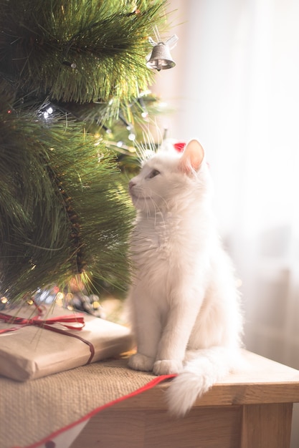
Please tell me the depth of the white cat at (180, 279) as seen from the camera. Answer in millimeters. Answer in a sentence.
The z-distance from the camera to the white cat at (180, 279) is 947mm.
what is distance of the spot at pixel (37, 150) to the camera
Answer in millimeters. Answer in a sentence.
In this image, the depth of the spot at pixel (37, 150) is roughly 830mm.
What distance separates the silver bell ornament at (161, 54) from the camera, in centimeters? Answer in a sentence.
The silver bell ornament at (161, 54) is at a depth of 91.4cm.
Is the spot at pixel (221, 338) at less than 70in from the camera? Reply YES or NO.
YES
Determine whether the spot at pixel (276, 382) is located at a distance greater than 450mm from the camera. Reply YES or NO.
YES
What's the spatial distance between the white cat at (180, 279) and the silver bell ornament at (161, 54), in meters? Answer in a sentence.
The Euclidean distance from the white cat at (180, 279) to the silver bell ornament at (161, 54) measures 0.312m.
